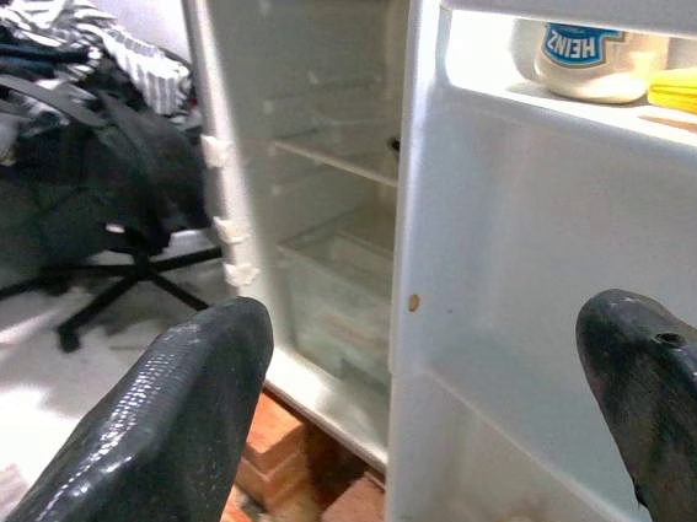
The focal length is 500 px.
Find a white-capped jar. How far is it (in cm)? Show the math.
Location: (583, 62)
Endpoints: (536, 56), (655, 72)
Span in the image = √((655 - 536)² + (72 - 56)²) = 120 px
Real span ≈ 5.6 cm
Depth = focal length · real span / span in the image = 500 · 5.6 / 120 = 23.3 cm
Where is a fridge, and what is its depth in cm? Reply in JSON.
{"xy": [424, 273], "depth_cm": 34.9}
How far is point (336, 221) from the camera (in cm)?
88.9
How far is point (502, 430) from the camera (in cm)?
35.0
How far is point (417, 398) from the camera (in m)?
0.411
